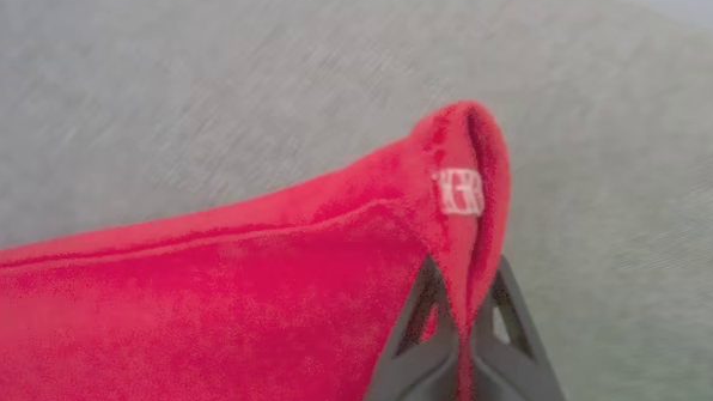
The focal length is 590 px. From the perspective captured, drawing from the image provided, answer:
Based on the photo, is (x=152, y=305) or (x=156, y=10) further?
(x=156, y=10)

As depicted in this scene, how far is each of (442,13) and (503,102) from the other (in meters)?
0.044

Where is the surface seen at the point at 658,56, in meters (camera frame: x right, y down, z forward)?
(0.112, -0.053, 0.205)

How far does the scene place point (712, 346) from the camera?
6.30 inches

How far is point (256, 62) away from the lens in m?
0.203

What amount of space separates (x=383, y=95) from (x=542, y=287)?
0.081m

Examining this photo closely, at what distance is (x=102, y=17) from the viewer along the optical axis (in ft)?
0.702

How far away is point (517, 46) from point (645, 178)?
0.215ft

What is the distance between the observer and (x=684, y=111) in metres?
0.193

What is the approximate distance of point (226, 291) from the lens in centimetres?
16.6

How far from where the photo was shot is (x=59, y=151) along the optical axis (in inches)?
7.55

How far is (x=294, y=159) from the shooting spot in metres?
0.187

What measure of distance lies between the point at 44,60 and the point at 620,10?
204 mm

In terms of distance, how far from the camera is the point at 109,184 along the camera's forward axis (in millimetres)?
187

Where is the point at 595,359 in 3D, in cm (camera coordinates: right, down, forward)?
(6.6, 4.5, 16.0)

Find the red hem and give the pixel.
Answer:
[458, 177]
